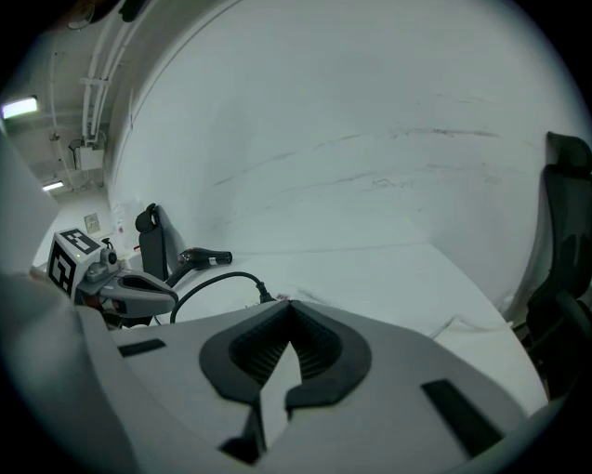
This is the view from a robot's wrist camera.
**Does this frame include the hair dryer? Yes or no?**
Yes

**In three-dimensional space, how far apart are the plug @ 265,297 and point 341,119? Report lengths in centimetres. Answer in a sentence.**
A string stretched from the plug @ 265,297 to point 341,119 would measure 44.6 cm.

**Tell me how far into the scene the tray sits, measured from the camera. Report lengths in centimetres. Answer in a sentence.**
No tray in view, so I can't say.

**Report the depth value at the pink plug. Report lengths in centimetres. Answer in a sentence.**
This photo doesn't show any pink plug.

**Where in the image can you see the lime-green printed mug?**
I can't spot any lime-green printed mug.

